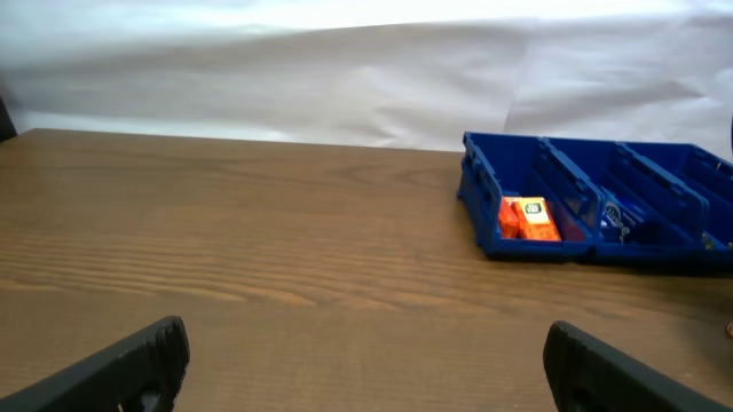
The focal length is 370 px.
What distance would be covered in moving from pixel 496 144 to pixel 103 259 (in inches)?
18.03

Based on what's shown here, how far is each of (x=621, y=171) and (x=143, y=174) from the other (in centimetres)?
61.6

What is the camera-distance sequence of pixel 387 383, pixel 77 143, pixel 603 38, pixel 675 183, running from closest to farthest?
pixel 387 383 → pixel 675 183 → pixel 603 38 → pixel 77 143

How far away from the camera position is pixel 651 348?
297mm

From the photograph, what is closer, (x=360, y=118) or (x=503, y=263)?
(x=503, y=263)

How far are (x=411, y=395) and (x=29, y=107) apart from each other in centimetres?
73.2

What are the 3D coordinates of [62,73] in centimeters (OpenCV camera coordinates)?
(-46.1, -20.8, 57.2)

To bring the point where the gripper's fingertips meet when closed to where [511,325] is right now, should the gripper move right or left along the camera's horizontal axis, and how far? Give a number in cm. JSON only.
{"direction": "right", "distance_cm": 12.9}

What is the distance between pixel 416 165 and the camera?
567 mm

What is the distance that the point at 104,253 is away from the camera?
0.367 m

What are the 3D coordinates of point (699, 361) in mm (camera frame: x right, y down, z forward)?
(267, 121, 289)

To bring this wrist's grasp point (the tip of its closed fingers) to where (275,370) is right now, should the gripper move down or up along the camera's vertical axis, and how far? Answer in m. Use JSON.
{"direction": "down", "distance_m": 0.083}

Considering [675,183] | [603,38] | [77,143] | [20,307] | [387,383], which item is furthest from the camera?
[77,143]

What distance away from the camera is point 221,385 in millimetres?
257

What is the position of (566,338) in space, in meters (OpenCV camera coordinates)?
(0.047, 0.030, 0.083)

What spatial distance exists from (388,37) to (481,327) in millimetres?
409

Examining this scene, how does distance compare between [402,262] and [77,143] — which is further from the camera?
[77,143]

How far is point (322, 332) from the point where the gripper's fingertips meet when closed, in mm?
214

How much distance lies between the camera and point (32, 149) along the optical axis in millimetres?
555

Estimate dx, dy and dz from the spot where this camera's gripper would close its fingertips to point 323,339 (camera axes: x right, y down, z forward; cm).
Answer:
(-2.8, 6.9, 19.7)

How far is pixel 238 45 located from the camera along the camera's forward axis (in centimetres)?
54.2

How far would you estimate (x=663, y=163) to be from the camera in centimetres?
47.8

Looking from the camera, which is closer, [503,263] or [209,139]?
[503,263]

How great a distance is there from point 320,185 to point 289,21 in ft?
0.786

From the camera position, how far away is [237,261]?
366mm

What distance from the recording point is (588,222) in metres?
0.358

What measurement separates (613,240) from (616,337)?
0.455ft
